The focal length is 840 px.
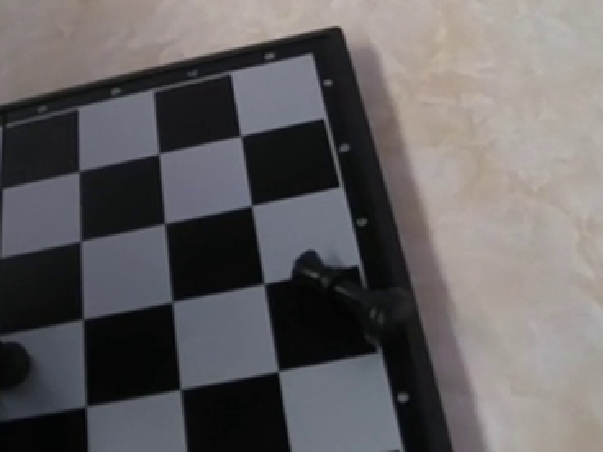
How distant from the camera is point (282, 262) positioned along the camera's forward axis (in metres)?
0.28

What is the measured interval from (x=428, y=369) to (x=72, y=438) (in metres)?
0.11

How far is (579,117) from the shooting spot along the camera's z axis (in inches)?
12.35

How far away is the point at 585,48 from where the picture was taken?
33.0 cm

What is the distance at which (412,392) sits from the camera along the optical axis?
0.25 m

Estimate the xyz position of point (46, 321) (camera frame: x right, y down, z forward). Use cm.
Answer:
(-8.7, 3.3, 27.8)

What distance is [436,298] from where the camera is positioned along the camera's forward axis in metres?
0.28

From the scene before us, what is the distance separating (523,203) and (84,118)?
17.1cm

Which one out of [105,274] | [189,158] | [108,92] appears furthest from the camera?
[108,92]

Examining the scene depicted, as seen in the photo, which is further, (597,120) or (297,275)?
(597,120)

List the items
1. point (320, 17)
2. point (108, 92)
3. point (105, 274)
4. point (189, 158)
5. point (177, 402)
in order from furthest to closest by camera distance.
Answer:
point (320, 17)
point (108, 92)
point (189, 158)
point (105, 274)
point (177, 402)

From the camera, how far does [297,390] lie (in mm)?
255

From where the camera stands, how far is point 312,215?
0.942ft

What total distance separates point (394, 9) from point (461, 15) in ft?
0.10

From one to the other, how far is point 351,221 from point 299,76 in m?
0.07

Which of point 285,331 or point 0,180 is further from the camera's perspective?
point 0,180

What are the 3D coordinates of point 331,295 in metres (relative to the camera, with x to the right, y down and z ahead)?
(0.010, 0.022, 0.270)

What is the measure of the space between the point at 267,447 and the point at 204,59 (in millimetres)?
161

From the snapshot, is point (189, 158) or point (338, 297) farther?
point (189, 158)

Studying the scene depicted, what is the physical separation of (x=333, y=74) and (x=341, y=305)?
3.83 inches

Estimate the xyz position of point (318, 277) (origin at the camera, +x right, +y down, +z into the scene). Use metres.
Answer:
(0.006, 0.017, 0.269)

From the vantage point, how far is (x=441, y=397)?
265 millimetres

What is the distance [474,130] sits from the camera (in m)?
0.32
